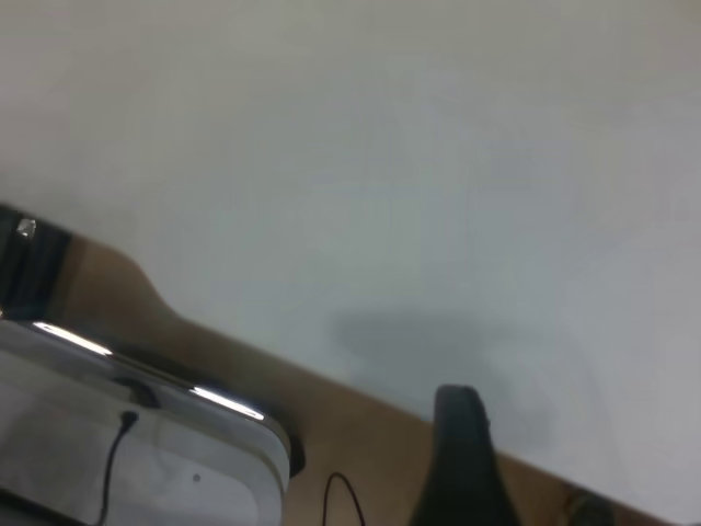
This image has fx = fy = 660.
real distance the spot at (399, 220) to the spot at (366, 392): 120 millimeters
Distance (the spot at (306, 233), the spot at (658, 385)): 262 millimeters
3D distance between the spot at (658, 456) and the spot at (553, 36): 299 millimeters
the spot at (658, 456) camera distance: 456 millimeters
